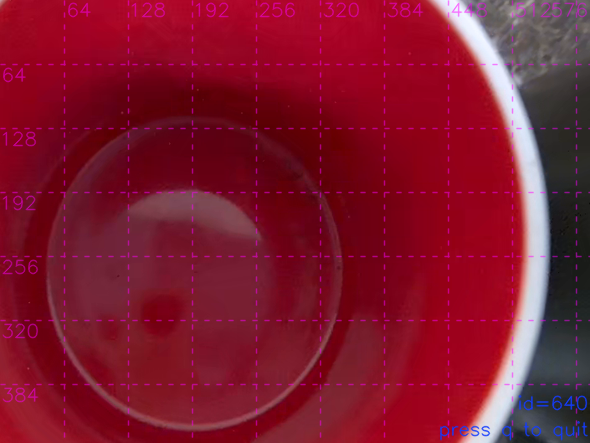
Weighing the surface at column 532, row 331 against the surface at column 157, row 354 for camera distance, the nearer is the surface at column 532, row 331.
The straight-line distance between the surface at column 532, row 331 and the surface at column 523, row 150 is 2 centimetres.
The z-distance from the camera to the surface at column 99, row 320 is 13 centimetres.
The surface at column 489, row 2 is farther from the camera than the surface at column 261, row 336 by 4 centimetres.
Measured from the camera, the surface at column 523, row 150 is 8 centimetres away.
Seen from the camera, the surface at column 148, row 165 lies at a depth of 13 centimetres.
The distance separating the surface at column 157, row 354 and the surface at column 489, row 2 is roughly 14 centimetres.
